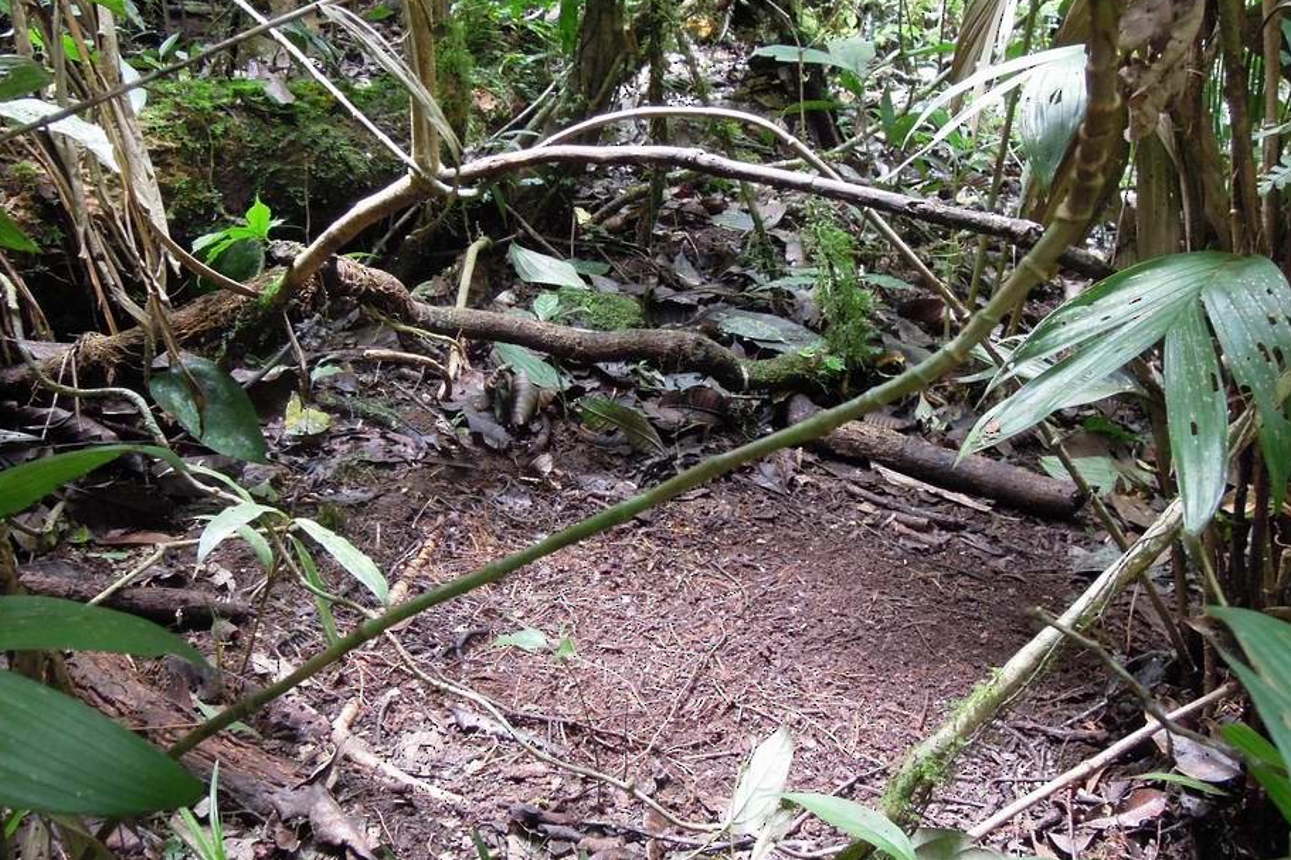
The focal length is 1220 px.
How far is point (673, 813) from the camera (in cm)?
160.6
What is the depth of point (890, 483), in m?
2.46
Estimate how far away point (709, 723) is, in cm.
179.8
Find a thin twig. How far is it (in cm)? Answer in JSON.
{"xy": [1096, 764], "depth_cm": 152.7}
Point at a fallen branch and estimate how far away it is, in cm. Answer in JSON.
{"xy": [676, 159], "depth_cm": 200.1}
